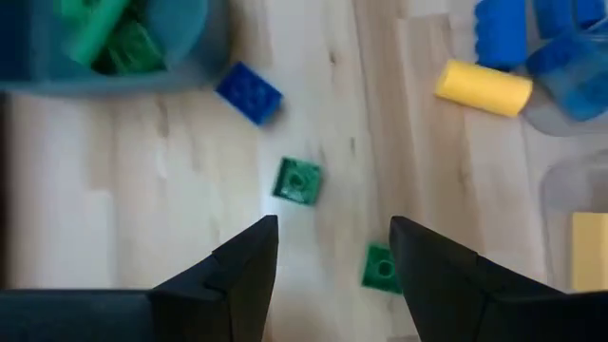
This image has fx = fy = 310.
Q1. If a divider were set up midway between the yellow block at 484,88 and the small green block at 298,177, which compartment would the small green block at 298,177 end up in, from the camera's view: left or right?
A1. Left.

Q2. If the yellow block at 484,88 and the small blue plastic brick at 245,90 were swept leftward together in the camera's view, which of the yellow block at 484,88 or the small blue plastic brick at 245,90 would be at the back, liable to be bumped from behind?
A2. The yellow block.

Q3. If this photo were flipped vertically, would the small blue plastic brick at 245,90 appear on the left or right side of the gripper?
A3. Left.

